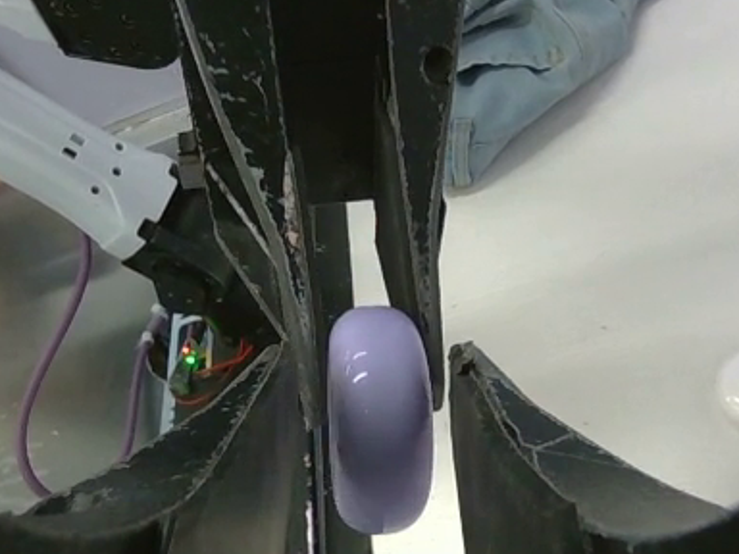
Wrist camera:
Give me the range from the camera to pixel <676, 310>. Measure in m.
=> 0.478
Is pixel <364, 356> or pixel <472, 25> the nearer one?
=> pixel <364, 356>
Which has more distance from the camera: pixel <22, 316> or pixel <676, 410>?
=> pixel <22, 316>
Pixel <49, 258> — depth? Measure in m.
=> 0.761
